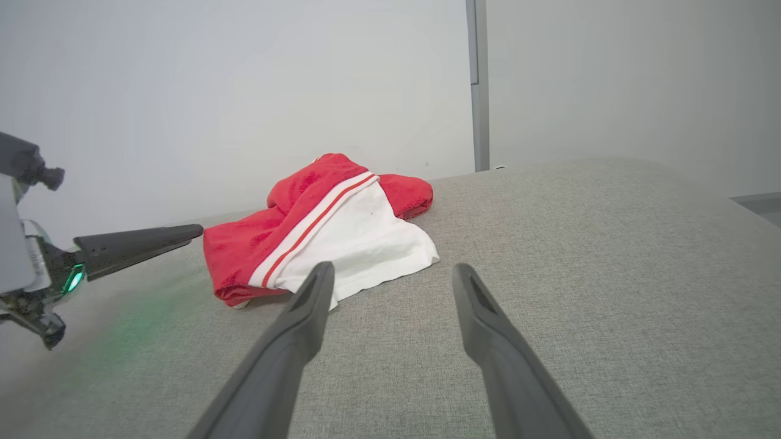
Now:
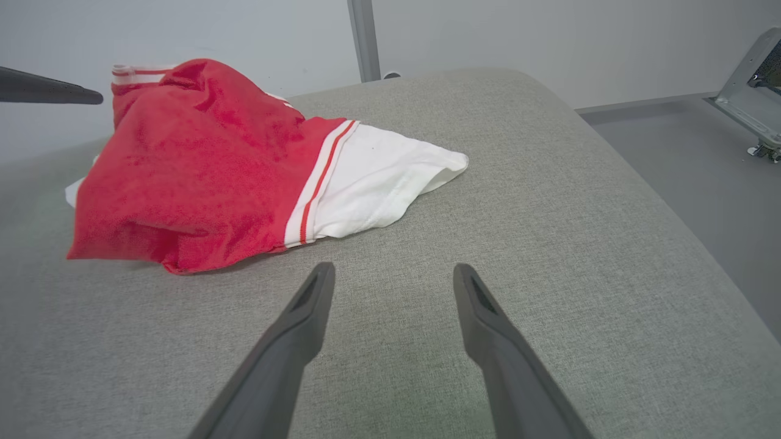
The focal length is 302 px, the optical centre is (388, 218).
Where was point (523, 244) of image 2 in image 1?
[718, 309]
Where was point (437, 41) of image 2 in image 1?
[545, 139]
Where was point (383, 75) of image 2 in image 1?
[492, 169]
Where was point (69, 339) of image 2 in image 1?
hidden
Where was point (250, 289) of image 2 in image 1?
[429, 328]
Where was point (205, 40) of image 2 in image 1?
[351, 138]
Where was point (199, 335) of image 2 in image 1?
[384, 364]
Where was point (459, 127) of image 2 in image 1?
[604, 201]
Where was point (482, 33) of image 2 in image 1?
[589, 131]
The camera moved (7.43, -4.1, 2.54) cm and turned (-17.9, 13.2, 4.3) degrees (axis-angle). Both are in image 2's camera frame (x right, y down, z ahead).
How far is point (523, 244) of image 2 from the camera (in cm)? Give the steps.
In image 1: (718, 309)
Lens distortion: too large to triangulate
Depth by eye ≈ 21.3 cm
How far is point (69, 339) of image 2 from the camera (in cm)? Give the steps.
In image 1: hidden, so can't triangulate
Depth by eye ≈ 19.2 cm
